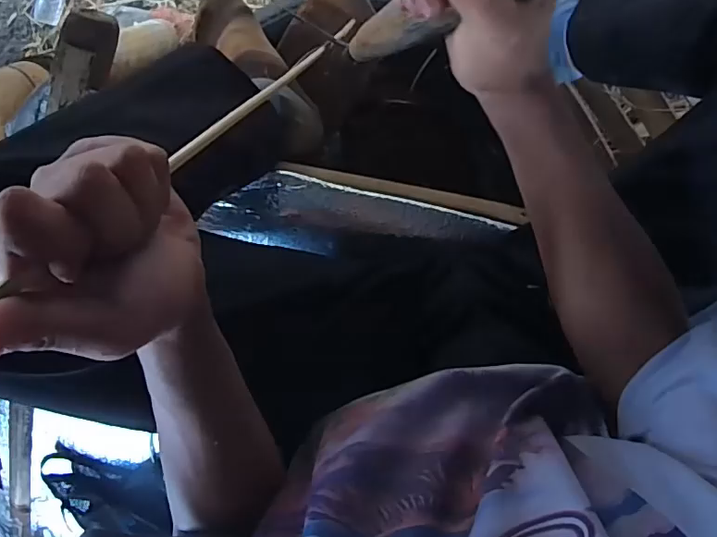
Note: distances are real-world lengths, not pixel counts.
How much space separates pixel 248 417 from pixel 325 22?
458 mm

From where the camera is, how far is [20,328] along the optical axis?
0.149 meters

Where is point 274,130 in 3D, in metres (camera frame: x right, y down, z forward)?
(-0.081, -0.133, 0.535)

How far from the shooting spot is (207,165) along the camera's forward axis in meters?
0.467

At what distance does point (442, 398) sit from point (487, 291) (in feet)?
0.426

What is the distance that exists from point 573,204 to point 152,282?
0.221 metres

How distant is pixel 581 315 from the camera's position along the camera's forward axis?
0.334m

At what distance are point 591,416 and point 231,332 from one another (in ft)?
0.828

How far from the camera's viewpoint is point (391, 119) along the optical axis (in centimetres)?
76.6

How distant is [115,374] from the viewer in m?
0.274

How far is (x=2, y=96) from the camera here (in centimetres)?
45.0

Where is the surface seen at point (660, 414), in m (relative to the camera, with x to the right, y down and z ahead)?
(0.176, 0.093, 0.295)

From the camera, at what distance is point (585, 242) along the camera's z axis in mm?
306

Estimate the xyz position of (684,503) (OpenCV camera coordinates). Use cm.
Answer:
(15.8, 12.3, 22.9)

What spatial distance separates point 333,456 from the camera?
1.018 ft

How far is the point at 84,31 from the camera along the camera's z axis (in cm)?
46.7
